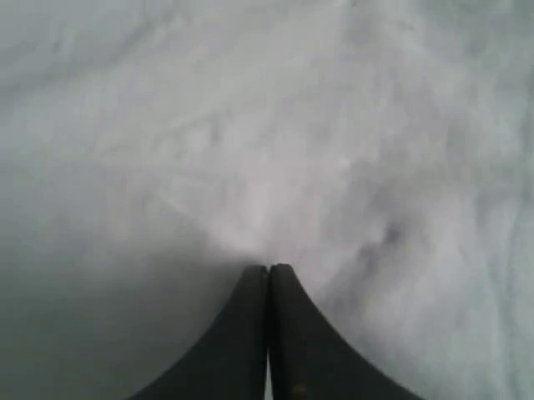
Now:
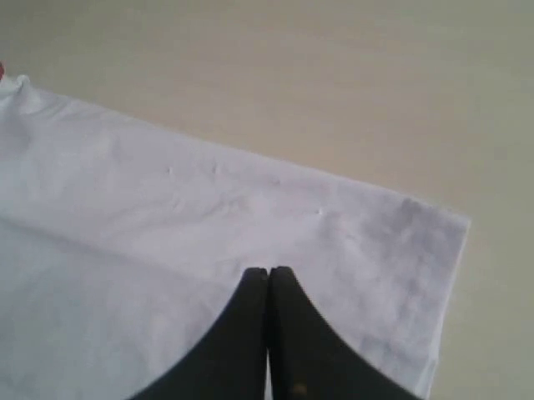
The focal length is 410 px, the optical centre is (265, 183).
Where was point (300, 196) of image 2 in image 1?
[231, 33]
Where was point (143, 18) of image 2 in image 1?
out of view
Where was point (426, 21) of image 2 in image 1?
out of view
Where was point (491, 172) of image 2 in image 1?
out of view
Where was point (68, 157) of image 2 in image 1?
out of view
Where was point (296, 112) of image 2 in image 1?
out of view
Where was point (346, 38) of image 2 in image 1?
out of view
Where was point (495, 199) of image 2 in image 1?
out of view
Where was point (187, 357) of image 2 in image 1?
on the gripper
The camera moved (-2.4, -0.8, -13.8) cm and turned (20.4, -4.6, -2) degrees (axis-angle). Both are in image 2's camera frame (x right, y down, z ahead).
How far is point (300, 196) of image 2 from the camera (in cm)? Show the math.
In image 1: (231, 33)
Lens distortion: small
With the camera's turn undone = (231, 33) rotated by (-20.4, 4.6, 2) degrees = (268, 185)
Parallax in x = 268 − 300 = -32 px
Pixels from centre = 268 − 265 = 3 px
Depth = (focal length × move right − pixels from centre × move ahead) / parallax = (410 × (-2.4) − 3 × (-13.8)) / (-32) = (-984 − (-41.4)) / (-32) = -942.6 / (-32) = 29.5 cm
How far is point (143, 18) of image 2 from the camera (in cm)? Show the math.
In image 1: out of view, so can't triangulate
Depth by eye ≈ 41.6 cm
